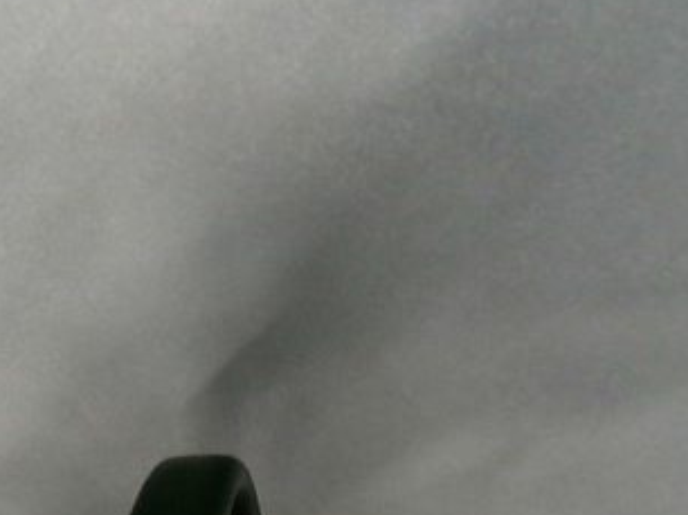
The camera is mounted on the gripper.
1. If I drew a straight line from point (542,151) to point (504,374), how long would it be in m?
0.041 m
2. If I drew a straight line from point (104,120) to point (149,255), how long would it be in m?
0.026 m
3. If I drew a straight line from point (576,426) to point (279,300), how long would it be in m?
0.059 m
4. Tell me the distance from the viewpoint to point (504,374). (in m)
0.163 m
5. Is point (542,151) in excess of 0.069 m from the lens? Return a boolean.
true
